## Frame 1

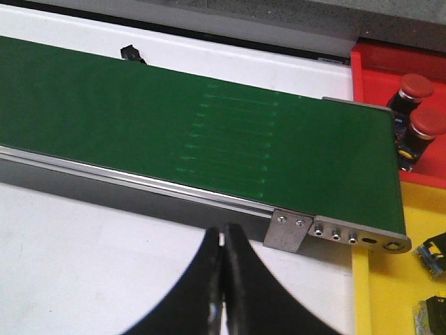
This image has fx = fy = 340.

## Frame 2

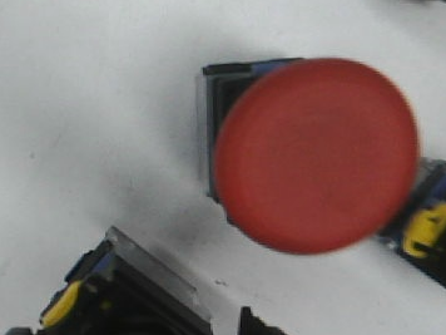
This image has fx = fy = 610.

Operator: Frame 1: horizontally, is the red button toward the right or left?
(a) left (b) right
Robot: (b) right
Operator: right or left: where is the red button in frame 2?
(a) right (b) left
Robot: (a) right
